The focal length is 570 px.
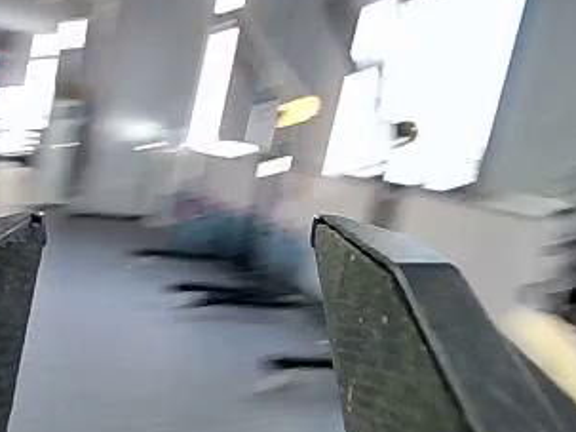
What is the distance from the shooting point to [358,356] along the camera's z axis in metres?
0.085

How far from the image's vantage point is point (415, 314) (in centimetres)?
6.9

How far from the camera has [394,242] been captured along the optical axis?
8.4cm

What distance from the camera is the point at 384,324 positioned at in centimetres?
7.5

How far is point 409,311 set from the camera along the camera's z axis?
0.069 m
